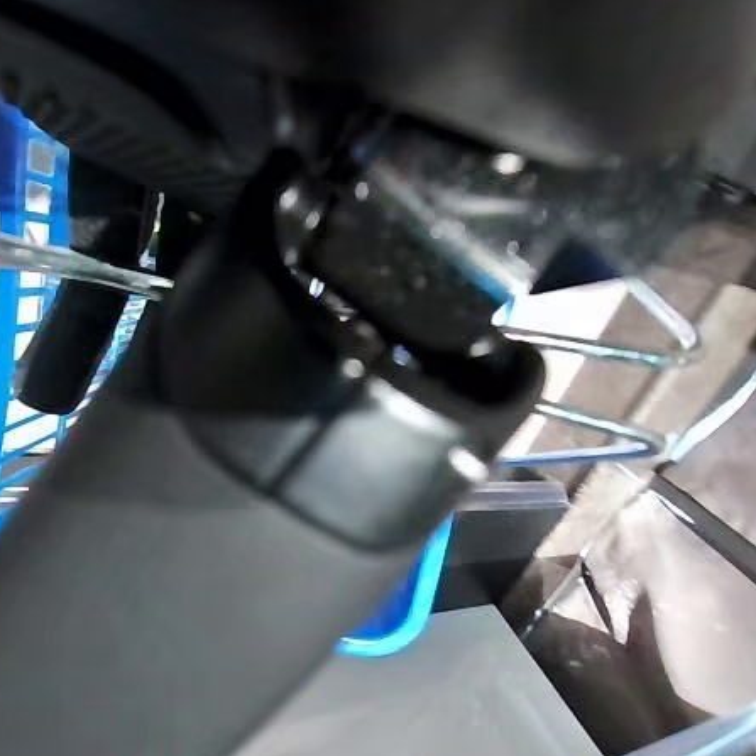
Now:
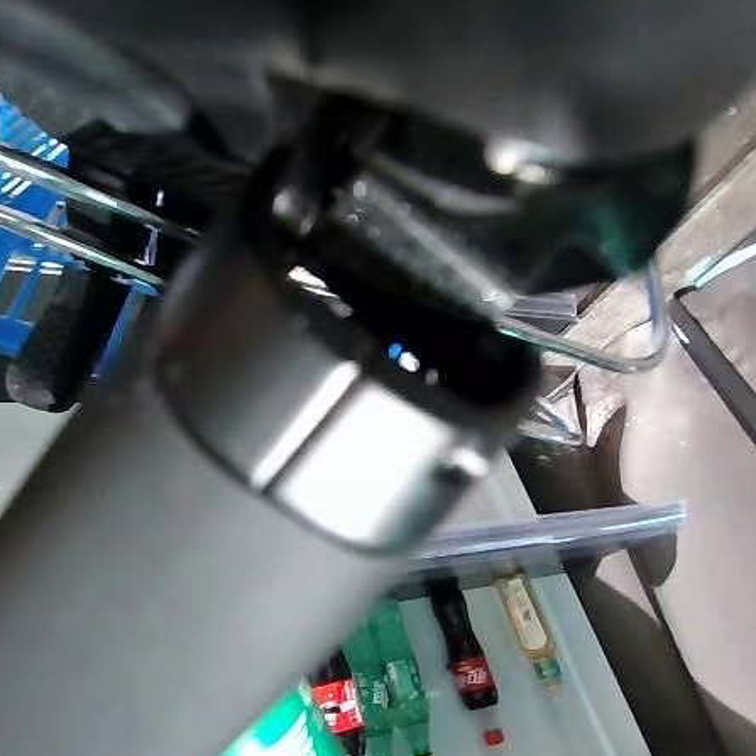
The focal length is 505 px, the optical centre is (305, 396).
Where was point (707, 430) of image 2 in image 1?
[740, 608]
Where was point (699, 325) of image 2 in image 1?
[691, 498]
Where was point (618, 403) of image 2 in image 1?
[636, 590]
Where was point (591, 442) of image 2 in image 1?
[621, 638]
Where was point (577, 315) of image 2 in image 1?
[569, 500]
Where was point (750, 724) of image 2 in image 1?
out of view
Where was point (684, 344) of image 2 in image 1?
[682, 519]
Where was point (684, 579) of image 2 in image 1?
out of view
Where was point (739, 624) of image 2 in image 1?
out of view
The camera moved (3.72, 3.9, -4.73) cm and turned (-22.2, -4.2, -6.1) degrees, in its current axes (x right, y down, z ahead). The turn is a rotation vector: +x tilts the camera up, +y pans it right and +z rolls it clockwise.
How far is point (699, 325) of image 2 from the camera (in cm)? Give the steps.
Same point in image 1: (691, 498)
Lens distortion: small
With the camera's turn undone = (691, 498) rotated by (22.2, 4.2, 6.1) degrees = (742, 345)
Disparity in x = 742 - 699 = 43 px
Pixels from centre = 742 - 305 = 437 px
Depth = (focal length · move right - pixels from centre · move ahead) / disparity = (505 · 3.72 - 437 · (-4.73)) / 43 = (1878.6 - (-2067.01)) / 43 = 3945.61 / 43 = 91.8 cm
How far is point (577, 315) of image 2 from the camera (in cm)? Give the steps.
Same point in image 1: (569, 500)
Lens distortion: small
With the camera's turn undone = (569, 500) rotated by (22.2, 4.2, 6.1) degrees = (611, 333)
Disparity in x = 611 - 577 = 34 px
Pixels from centre = 611 - 305 = 306 px
Depth = (focal length · move right - pixels from centre · move ahead) / disparity = (505 · 3.72 - 306 · (-4.73)) / 34 = (1878.6 - (-1447.38)) / 34 = 3325.98 / 34 = 97.8 cm
